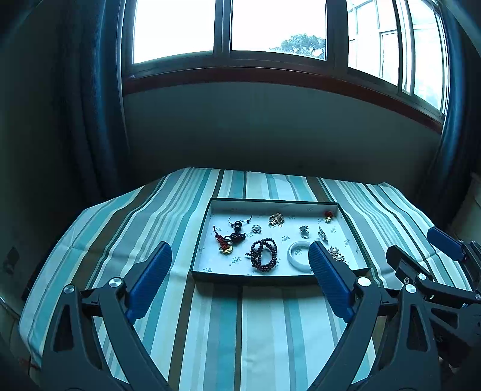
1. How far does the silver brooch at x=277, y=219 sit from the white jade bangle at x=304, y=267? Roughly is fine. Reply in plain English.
Close to 15 centimetres.
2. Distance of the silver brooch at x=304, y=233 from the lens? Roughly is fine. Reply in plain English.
About 39 centimetres from the camera.
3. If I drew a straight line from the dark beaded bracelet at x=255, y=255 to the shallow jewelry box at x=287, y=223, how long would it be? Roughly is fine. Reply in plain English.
13 centimetres
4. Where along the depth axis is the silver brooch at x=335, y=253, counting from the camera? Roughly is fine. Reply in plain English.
32 centimetres or so.
